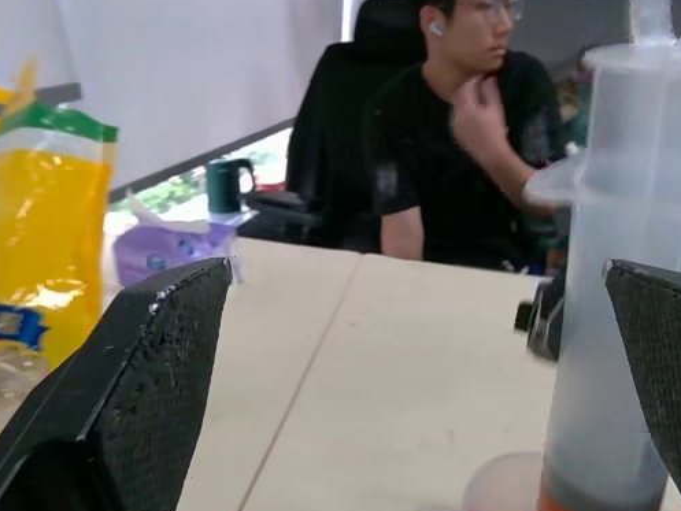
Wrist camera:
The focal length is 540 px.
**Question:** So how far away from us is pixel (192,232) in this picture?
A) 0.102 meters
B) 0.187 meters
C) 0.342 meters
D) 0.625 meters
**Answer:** D) 0.625 meters

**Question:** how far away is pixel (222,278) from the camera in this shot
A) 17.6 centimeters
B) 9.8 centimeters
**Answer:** B) 9.8 centimeters

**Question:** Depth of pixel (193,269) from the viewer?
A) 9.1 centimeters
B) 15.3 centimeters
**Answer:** A) 9.1 centimeters

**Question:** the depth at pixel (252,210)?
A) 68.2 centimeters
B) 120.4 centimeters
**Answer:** B) 120.4 centimeters

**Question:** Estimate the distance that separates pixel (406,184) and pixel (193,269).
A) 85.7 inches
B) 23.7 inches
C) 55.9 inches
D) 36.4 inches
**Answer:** D) 36.4 inches

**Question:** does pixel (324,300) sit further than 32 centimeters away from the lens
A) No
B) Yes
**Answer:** B) Yes

